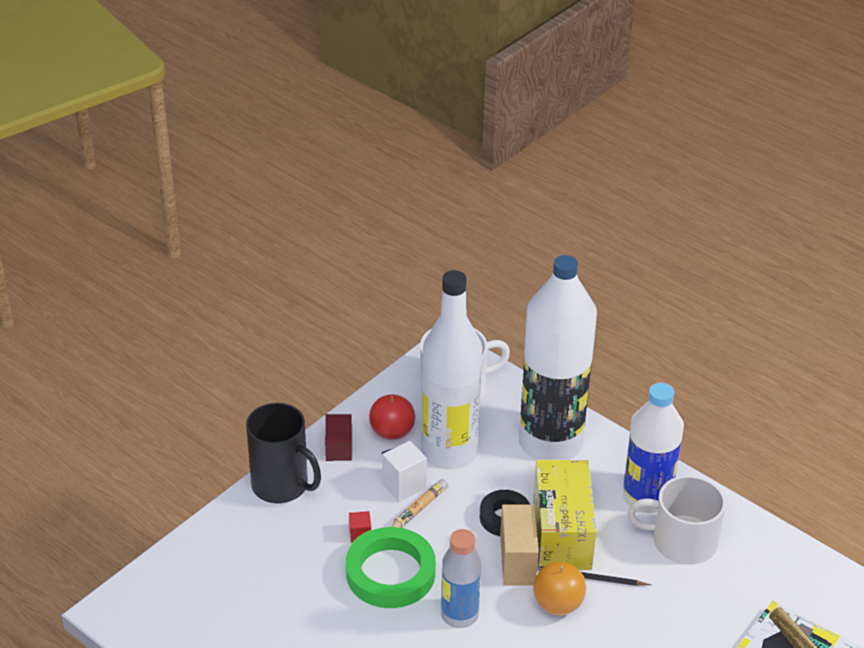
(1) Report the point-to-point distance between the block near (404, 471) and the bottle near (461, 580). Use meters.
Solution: About 0.22 m
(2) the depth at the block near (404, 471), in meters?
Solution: About 2.20 m
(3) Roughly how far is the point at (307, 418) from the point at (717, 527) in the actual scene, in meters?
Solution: About 1.23 m
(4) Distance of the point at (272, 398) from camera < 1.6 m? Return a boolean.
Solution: False
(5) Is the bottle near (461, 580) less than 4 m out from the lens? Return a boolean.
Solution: True
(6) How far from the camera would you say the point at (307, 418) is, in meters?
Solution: About 3.20 m
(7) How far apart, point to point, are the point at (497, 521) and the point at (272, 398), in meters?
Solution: About 1.14 m
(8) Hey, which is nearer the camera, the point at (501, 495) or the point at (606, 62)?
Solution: The point at (501, 495)
